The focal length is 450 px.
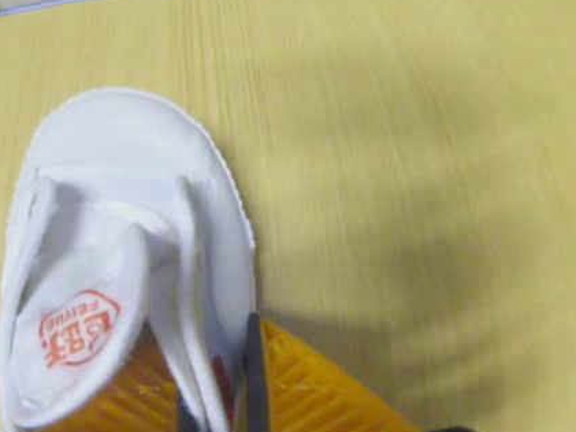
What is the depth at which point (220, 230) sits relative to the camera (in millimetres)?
157

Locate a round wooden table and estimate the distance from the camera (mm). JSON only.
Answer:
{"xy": [464, 107], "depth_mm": 226}

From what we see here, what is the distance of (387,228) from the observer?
0.657 feet

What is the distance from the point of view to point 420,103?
22.5 cm

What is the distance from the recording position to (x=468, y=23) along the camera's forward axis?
0.25 m

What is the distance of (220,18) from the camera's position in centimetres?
23.2

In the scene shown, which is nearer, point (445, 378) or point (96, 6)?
point (445, 378)

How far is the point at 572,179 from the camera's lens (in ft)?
0.72

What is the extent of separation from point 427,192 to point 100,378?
0.17m

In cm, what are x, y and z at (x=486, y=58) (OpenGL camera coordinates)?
(12.5, 10.5, -24.1)

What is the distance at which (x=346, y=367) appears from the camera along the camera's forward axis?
179mm

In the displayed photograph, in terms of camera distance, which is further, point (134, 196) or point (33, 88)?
point (33, 88)

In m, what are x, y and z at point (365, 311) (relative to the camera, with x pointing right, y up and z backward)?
(0.034, -0.047, -0.187)

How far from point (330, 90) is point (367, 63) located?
32mm

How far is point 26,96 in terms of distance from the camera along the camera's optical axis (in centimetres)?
20.3

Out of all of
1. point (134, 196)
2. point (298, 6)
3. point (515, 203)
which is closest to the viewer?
point (134, 196)

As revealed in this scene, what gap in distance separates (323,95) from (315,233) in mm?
83

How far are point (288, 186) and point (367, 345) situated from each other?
0.288ft

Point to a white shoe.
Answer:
(122, 257)
